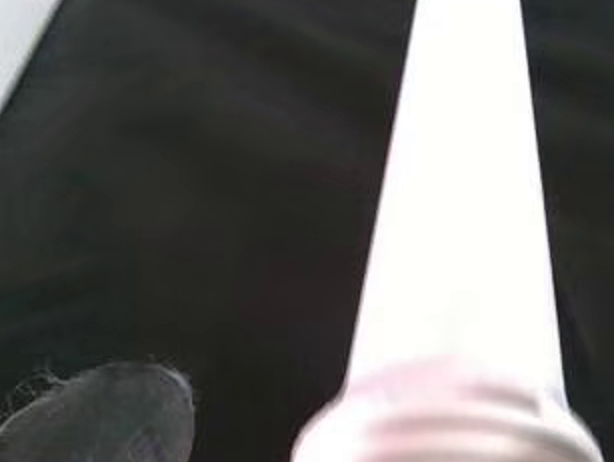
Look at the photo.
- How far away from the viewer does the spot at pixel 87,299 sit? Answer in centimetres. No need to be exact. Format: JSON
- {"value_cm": 22}
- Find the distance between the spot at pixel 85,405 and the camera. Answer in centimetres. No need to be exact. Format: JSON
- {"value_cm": 8}
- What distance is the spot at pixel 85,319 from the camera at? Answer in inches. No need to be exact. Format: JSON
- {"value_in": 9}
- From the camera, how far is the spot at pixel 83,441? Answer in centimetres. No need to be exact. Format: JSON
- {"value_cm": 7}
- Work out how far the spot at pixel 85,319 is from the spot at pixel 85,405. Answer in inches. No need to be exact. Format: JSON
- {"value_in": 6}
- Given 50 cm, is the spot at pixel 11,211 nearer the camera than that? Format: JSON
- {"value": true}
